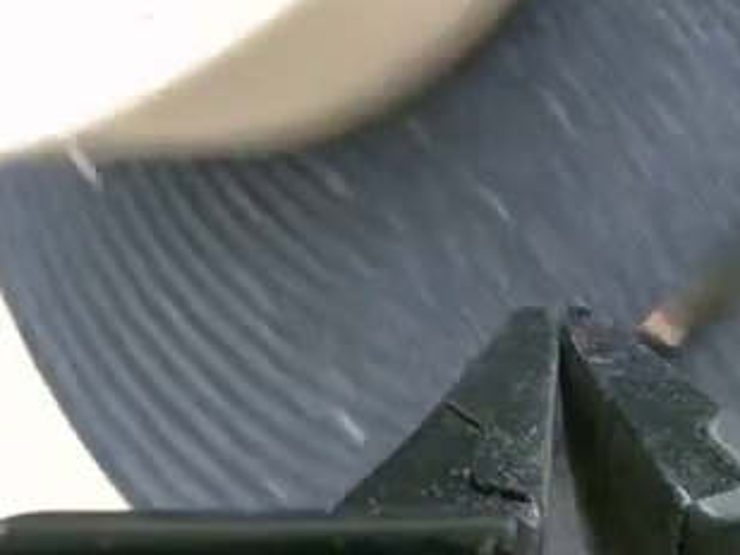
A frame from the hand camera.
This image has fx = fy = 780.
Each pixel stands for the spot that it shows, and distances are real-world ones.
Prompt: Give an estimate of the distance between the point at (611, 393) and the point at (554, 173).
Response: 0.060 metres

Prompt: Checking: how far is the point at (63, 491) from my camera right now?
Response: 0.165 metres

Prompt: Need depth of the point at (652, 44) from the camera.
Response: 0.124 metres

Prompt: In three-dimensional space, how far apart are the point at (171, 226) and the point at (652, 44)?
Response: 0.099 metres

